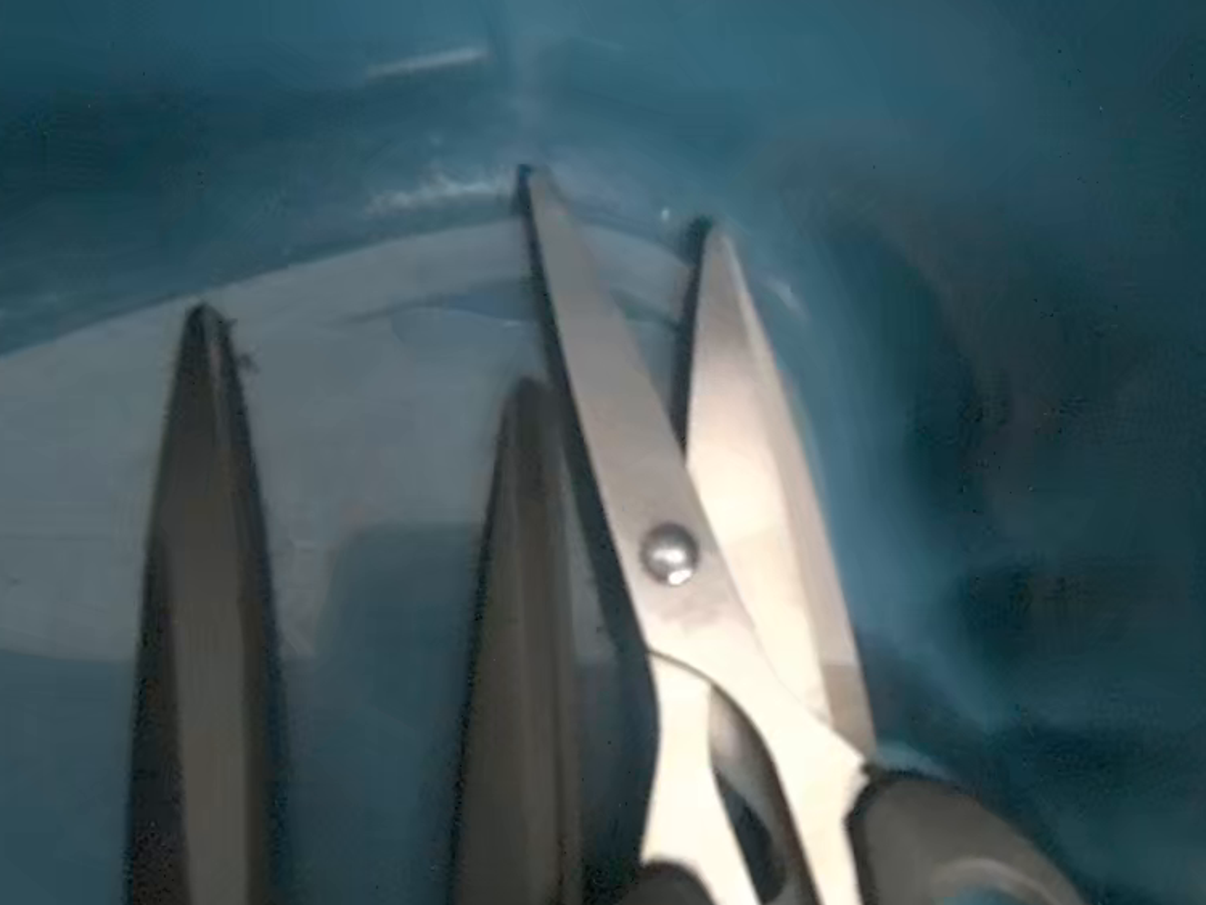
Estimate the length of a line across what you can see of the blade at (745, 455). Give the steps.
Actual span ≈ 4.3 cm
Edge pixels: (695, 291), (827, 720)
Apparent span = √((827 − 695)² + (720 − 291)²) = 449 px
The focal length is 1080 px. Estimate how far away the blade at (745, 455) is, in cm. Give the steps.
Distance = focal length × actual span / apparent span = 1080 × 4.3 / 449 = 10.3 cm
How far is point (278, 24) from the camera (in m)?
0.092
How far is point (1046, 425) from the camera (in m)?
0.096
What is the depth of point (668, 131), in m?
0.110
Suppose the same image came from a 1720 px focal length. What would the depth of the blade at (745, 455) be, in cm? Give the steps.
Distance = focal length × actual span / apparent span = 1720 × 4.3 / 449 = 16.5 cm
